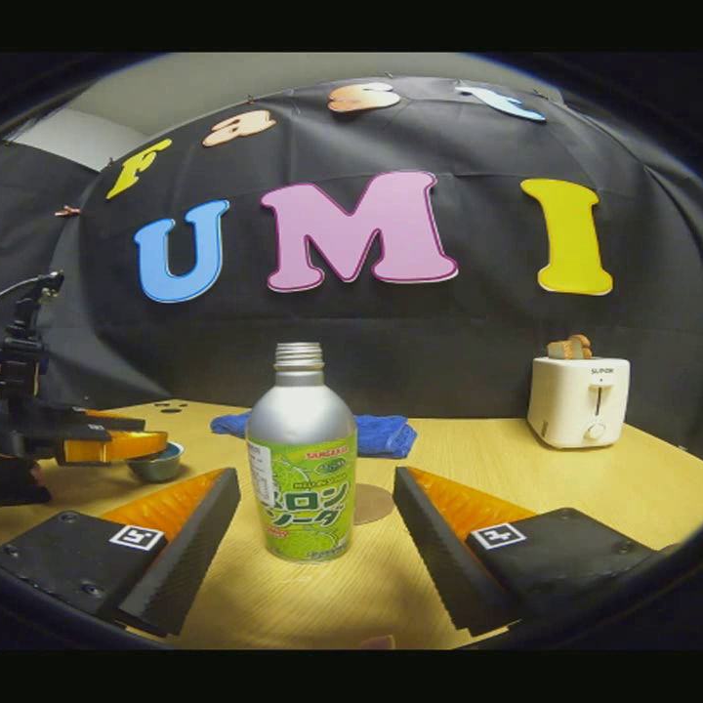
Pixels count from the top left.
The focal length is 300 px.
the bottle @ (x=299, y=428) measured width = 2.6 inches
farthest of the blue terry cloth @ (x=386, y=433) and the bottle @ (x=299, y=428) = the blue terry cloth
